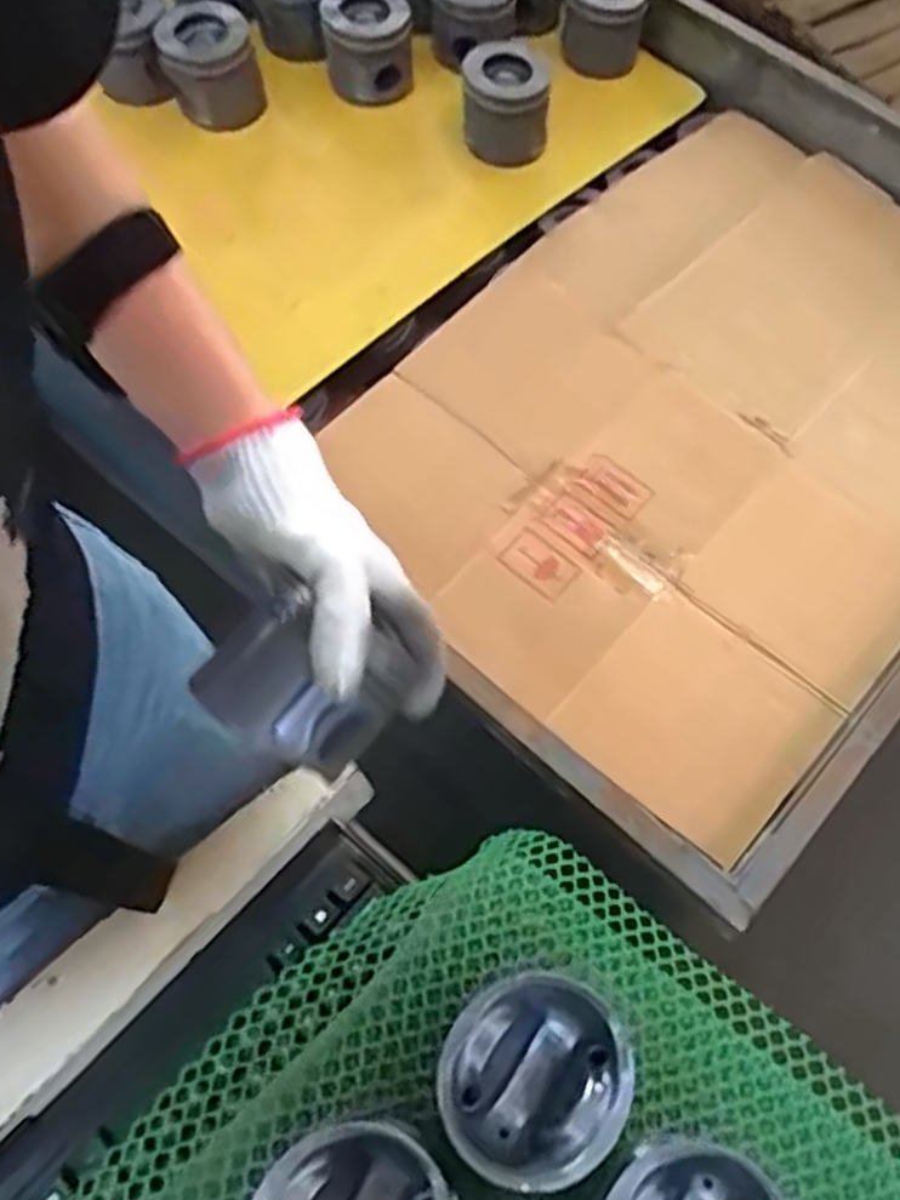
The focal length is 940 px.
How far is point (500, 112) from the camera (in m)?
0.871
